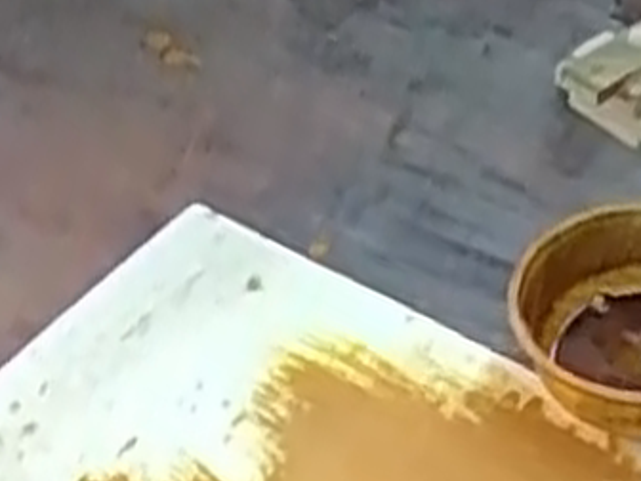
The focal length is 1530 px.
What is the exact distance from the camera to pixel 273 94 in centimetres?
82.6

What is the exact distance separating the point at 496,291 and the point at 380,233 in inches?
2.84

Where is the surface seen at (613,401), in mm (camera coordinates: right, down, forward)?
(115, 63, 597)

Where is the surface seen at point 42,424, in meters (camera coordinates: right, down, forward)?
(-0.124, 0.082, 0.684)

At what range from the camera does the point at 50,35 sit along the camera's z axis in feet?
2.923

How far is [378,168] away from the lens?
77.6 centimetres

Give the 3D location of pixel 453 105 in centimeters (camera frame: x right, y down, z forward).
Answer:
(6.8, -6.9, 78.7)

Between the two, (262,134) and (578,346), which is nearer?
(578,346)

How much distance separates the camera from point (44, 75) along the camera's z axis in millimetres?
870

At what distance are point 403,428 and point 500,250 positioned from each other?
0.378ft

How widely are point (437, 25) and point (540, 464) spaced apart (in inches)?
11.22

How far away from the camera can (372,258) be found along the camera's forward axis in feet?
2.414

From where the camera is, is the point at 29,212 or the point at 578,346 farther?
the point at 29,212

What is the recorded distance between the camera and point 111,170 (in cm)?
79.2

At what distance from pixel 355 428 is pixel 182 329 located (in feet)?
0.345

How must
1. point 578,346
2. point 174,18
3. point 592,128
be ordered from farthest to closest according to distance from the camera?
point 174,18, point 592,128, point 578,346

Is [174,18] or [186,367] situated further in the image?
[174,18]

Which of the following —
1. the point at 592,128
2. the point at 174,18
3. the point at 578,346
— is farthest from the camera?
the point at 174,18

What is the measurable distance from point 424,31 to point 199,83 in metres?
0.125

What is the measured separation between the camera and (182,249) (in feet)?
2.473

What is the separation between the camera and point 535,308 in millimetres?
680

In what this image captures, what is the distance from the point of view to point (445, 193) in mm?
749

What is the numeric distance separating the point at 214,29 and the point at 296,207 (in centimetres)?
13.8
